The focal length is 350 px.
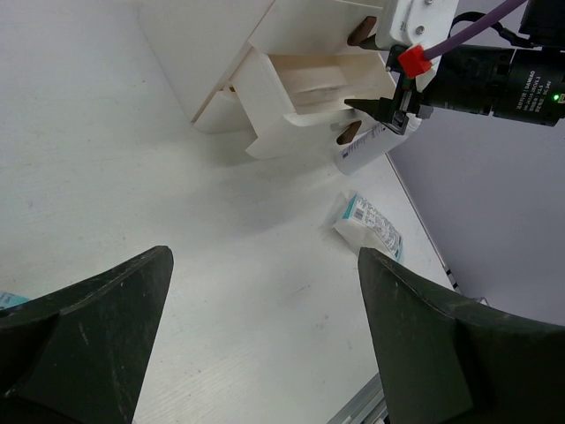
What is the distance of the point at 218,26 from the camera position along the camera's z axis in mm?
367

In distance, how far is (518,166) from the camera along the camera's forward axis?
608 mm

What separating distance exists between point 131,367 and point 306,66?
477mm

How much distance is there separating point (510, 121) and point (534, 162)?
8.2 cm

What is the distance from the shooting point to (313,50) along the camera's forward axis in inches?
15.41

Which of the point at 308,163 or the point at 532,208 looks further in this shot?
the point at 532,208

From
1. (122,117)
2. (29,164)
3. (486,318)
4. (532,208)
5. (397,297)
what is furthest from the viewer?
(532,208)

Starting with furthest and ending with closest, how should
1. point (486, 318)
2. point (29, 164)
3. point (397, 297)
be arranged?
point (29, 164)
point (397, 297)
point (486, 318)

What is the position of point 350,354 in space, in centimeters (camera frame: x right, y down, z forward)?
(10.2, 19.2, 47.5)

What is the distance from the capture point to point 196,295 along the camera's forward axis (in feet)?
1.26

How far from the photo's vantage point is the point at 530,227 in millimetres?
618

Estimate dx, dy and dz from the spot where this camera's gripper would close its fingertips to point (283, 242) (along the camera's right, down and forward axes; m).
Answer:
(0.016, 0.021, 0.330)

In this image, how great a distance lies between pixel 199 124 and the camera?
45.6 cm

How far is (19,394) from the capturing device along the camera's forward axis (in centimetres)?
6.7

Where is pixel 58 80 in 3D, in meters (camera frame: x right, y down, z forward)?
(-0.241, -0.149, 0.380)

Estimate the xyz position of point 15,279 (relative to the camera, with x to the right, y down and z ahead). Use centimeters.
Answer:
(-22.7, 5.6, 29.8)

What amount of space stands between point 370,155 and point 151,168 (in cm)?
34.1

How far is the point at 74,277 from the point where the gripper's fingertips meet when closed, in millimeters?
257

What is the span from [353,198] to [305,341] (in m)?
0.23

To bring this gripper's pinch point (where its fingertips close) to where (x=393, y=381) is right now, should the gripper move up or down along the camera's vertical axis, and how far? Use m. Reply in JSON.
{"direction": "down", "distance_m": 0.034}

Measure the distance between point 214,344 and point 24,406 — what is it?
1.060ft

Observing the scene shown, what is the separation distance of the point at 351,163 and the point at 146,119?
332 mm

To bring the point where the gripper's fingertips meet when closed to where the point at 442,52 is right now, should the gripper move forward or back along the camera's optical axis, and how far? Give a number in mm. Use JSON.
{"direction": "forward", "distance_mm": 83}

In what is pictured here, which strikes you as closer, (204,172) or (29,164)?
(29,164)

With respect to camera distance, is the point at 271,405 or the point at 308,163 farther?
the point at 308,163

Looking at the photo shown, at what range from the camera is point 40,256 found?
1.030ft

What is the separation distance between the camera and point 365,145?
554mm
